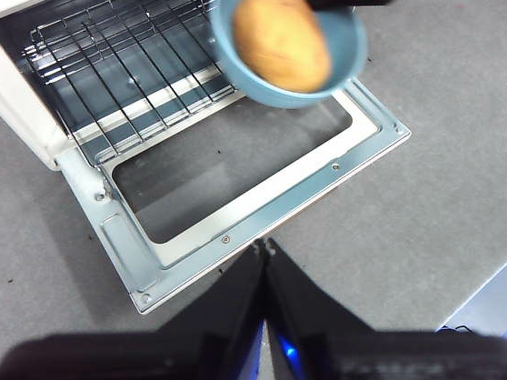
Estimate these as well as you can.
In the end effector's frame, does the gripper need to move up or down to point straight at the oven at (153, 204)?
down
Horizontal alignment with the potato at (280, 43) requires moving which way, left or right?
right
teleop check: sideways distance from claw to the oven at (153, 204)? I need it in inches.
left 4.3in
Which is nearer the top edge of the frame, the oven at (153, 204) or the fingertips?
the oven at (153, 204)
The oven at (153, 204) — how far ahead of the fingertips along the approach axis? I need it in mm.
260mm
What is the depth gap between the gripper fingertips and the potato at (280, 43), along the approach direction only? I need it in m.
0.241m
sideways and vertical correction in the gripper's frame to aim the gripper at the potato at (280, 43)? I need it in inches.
right 0.5in, then up 1.9in
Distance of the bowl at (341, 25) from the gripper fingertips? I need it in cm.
29.1cm
